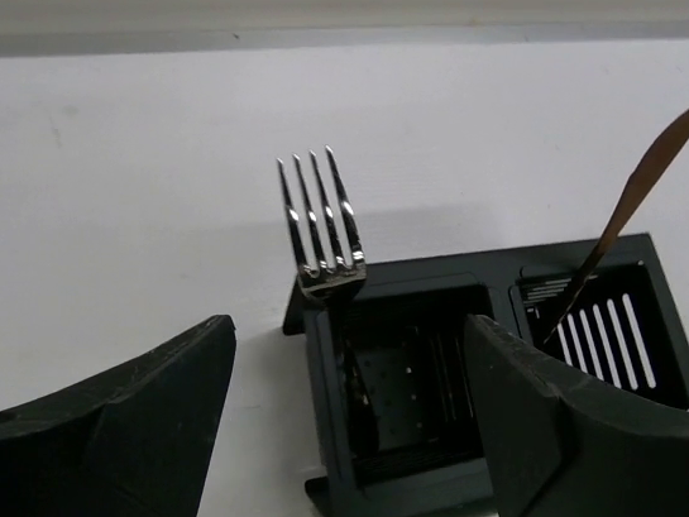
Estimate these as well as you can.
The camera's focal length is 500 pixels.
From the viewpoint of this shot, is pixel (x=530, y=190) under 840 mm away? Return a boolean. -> True
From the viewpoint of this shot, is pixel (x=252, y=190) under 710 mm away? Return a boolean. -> True
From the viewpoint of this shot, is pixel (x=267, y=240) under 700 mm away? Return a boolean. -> True
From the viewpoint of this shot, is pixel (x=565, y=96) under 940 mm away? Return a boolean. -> True
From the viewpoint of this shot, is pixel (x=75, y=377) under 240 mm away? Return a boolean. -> False
